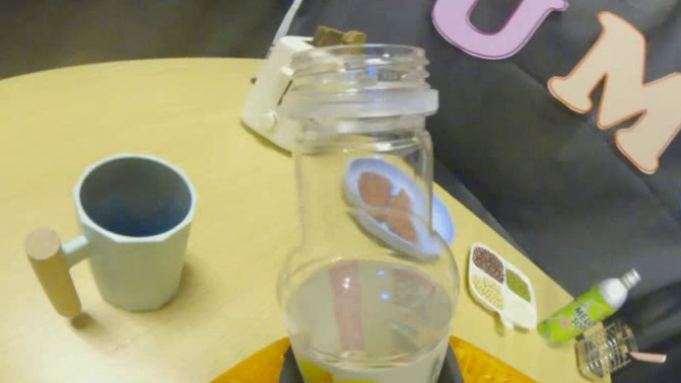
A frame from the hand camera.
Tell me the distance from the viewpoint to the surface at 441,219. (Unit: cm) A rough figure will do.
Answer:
51 centimeters
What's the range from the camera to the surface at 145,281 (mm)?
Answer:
185 millimeters
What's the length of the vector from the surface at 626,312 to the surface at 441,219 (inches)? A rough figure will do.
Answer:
27 inches
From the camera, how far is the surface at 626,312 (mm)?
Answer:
583 millimeters
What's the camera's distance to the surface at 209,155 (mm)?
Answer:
427 millimeters
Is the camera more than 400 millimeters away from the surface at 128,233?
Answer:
no
